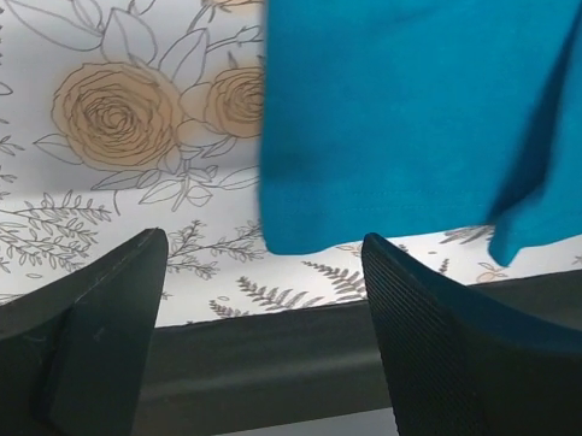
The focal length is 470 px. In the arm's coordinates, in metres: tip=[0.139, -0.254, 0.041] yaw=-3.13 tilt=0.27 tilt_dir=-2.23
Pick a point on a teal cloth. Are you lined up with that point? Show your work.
Teal cloth: at (462, 64)
Spot straight below the gripper: (246, 181)
Error right in the picture ≈ 0.070 m
Error up in the picture ≈ 0.044 m
Picture right, in the arm's axes = (cos(yaw), sin(yaw)) = (cos(-3.13), sin(-3.13)) = (-1.000, -0.012)
Picture up, in the arm's axes = (-sin(yaw), cos(yaw)) = (0.012, -1.000)
Move = error right * picture right + error up * picture up = 0.070 * (-1.000, -0.012) + 0.044 * (0.012, -1.000) = (-0.069, -0.045) m
New position = tip + move = (0.139, -0.254) + (-0.069, -0.045) = (0.070, -0.299) m
Distance to move = sqrt((-0.069)^2 + (-0.045)^2) = 0.082 m
Lined up (within 0.02 m)? 0.082 >= 0.02, so no
